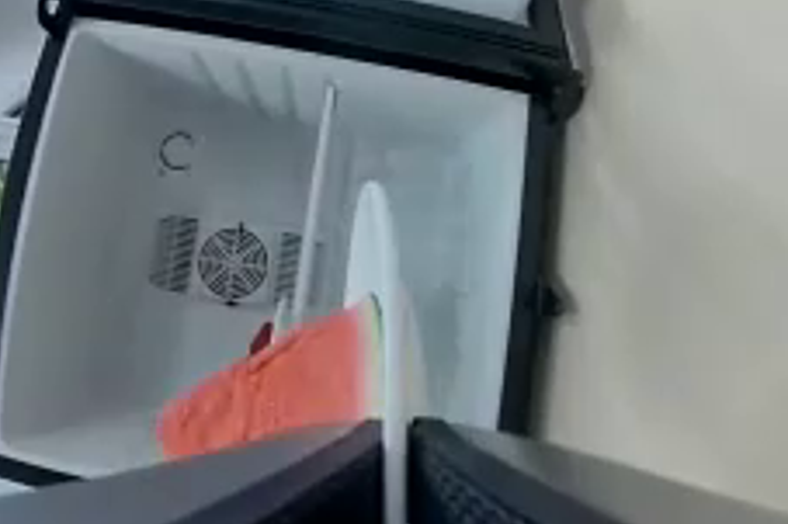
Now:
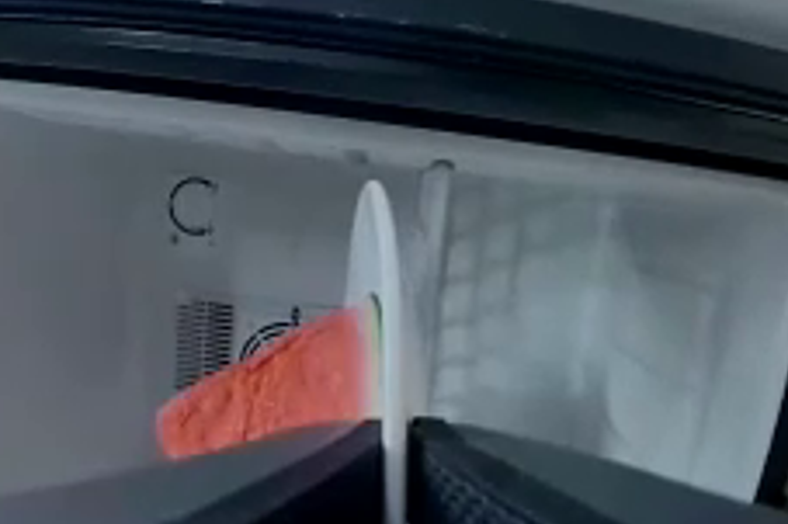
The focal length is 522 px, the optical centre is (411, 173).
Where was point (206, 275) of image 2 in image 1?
[182, 199]
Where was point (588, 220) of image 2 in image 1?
[438, 169]
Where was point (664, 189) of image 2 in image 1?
[440, 90]
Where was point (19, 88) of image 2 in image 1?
[111, 26]
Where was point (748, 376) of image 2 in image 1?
[506, 202]
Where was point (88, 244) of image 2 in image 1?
[113, 153]
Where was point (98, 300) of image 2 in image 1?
[111, 195]
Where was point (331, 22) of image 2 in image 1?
out of view
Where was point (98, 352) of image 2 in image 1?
[105, 233]
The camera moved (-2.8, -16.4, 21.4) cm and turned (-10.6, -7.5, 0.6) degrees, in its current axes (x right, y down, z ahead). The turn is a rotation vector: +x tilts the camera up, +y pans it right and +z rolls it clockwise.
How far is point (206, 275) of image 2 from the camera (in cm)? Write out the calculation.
Same point in image 1: (182, 199)
Lens distortion: too large to triangulate
Depth by eye ~ 40.8 cm
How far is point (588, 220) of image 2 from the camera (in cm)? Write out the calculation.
Same point in image 1: (438, 169)
Lens distortion: small
With the camera's turn undone = (438, 169) rotated by (10.6, 7.5, -0.6) degrees = (508, 70)
Parallax in y = 70 - 220 = -150 px
Pixels from centre = 70 - 173 = -103 px
Depth = (focal length * move down - pixels from centre * move ahead) / parallax = (522 * (-16.4) - (-103) * 21.4) / (-150) = (-8560.8 - (-2204.2)) / (-150) = -6356.6 / (-150) = 42.4 cm
